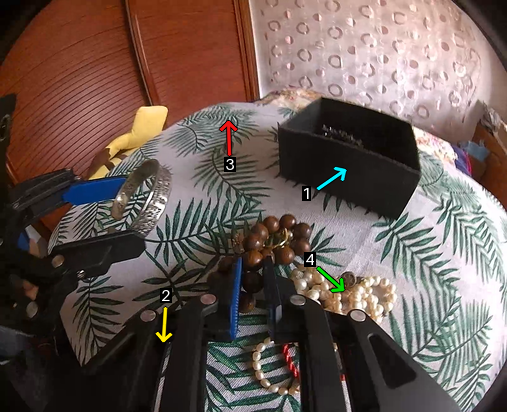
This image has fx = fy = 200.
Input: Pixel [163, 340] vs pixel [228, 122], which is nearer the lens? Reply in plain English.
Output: Going with pixel [163, 340].
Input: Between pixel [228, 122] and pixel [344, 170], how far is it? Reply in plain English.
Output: Looks like 24.1 cm.
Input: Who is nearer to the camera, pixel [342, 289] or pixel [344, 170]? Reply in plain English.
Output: It's pixel [342, 289].
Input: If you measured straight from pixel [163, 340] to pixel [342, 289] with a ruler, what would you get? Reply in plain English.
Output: I'd say 10.1 cm.
